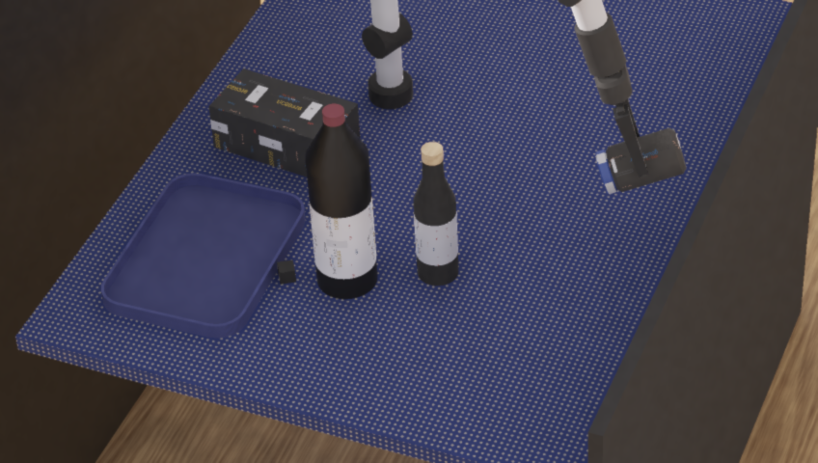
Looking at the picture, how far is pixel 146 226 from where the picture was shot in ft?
11.538

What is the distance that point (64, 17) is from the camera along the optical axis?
11.964 ft

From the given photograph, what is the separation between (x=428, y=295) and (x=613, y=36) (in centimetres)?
47.3

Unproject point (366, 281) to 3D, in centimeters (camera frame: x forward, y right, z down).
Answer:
(339.3, -6.1, 7.1)

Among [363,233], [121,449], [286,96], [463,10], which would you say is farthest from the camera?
[121,449]

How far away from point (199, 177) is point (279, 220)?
0.150m

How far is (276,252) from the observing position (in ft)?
11.410

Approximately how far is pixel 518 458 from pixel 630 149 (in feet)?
1.499

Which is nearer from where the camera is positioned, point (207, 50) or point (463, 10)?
point (463, 10)

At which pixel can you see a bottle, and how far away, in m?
(340, 208), 3.286 m

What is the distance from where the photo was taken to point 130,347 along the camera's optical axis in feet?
10.985

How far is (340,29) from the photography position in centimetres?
387.4

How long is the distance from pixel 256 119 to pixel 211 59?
64.6cm

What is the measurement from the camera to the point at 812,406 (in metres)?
4.150

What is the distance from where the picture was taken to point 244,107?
11.820ft

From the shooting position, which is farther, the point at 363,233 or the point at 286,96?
the point at 286,96

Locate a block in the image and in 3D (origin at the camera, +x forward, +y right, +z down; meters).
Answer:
(286, 272), at (3.417, -0.175, 0.059)

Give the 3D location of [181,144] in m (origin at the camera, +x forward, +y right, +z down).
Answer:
(3.675, -0.350, -0.134)

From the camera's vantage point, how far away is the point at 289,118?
3.579 metres
